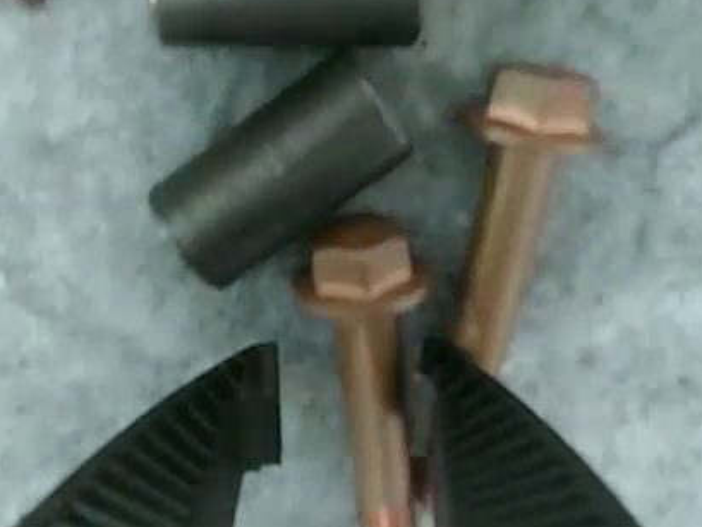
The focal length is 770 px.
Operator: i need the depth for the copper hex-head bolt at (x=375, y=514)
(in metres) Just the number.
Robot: 0.131
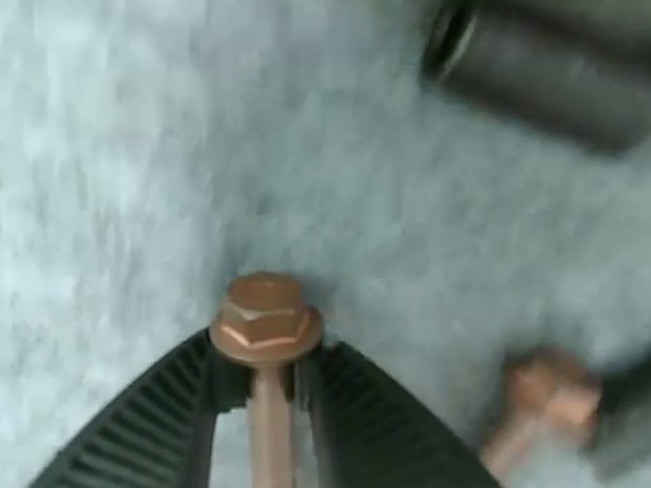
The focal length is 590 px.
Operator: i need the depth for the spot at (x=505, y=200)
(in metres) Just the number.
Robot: 0.114
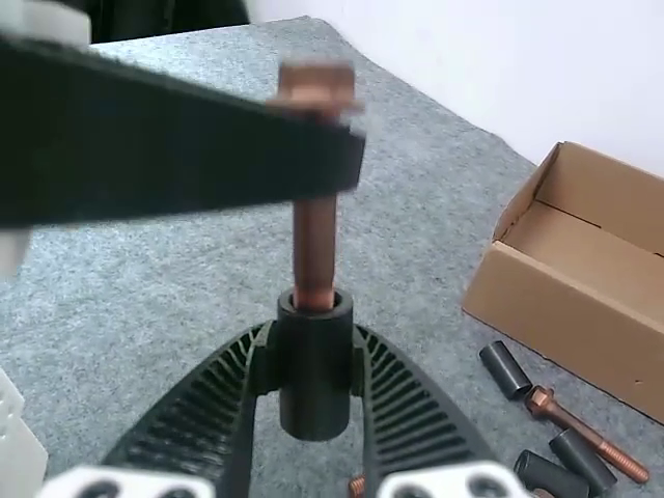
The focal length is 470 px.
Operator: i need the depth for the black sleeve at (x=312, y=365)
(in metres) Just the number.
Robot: 0.120
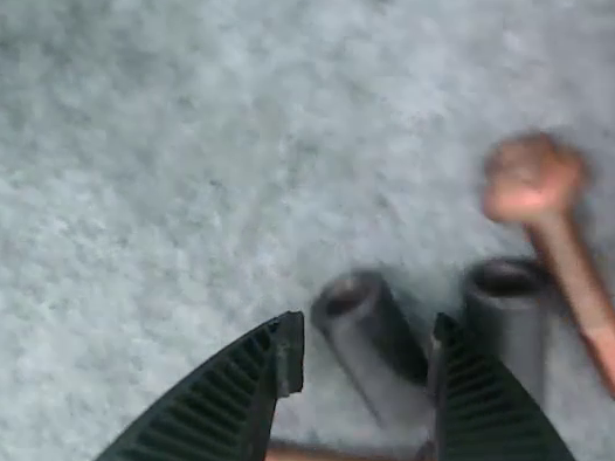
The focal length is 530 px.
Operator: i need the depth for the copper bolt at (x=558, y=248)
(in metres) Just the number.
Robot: 0.106
